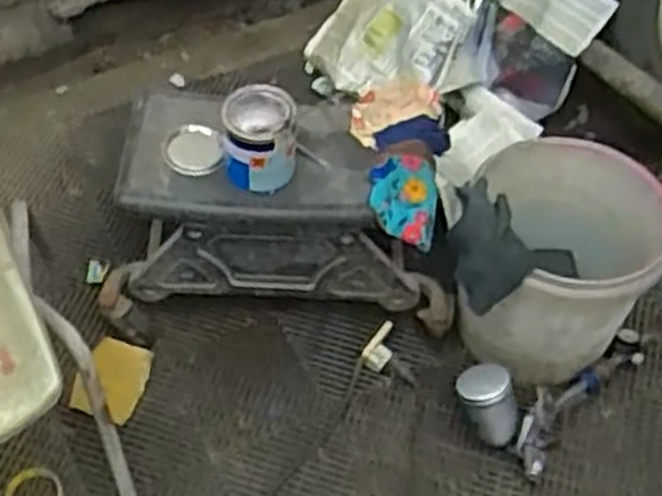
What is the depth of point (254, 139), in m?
1.30
